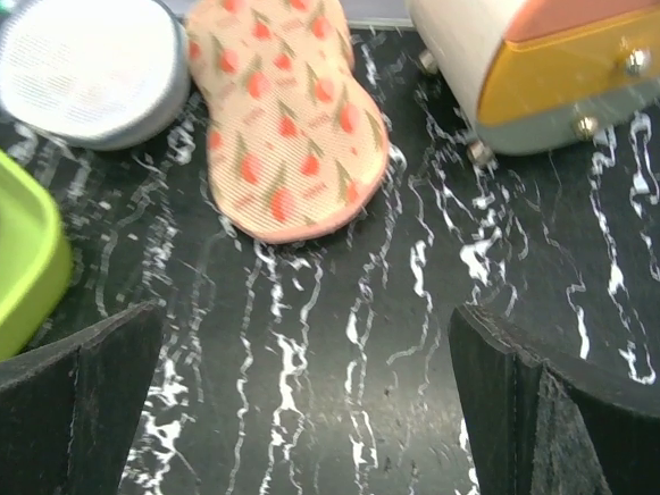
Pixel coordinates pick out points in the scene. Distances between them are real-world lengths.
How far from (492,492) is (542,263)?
37.2cm

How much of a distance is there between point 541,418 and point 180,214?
0.435 meters

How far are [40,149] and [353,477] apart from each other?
0.449 m

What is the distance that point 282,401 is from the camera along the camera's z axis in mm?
403

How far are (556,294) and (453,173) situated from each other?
0.492ft

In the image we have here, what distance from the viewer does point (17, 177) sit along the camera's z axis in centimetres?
40.4

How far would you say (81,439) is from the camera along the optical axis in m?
0.098

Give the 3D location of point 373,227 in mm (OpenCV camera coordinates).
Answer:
(41, -19, 467)

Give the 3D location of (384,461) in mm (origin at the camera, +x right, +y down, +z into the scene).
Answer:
(43, 168, 383)

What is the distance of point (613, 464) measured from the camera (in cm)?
6.7

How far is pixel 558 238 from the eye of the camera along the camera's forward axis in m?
0.457

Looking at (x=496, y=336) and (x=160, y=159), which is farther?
(x=160, y=159)

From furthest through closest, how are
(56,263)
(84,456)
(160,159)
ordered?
(160,159), (56,263), (84,456)

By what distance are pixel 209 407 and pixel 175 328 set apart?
0.076m

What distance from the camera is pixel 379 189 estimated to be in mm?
485

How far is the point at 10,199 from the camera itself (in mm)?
474

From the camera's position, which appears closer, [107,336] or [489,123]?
[107,336]

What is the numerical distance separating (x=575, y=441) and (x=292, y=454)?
0.344 m

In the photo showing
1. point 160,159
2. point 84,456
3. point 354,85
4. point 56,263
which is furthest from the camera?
point 160,159

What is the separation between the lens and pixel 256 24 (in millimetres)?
504

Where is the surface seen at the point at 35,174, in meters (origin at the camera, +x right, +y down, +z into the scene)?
(-0.301, -0.075, 0.502)

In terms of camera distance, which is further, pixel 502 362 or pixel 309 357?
pixel 309 357

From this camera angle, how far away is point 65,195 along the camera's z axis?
49.0 cm
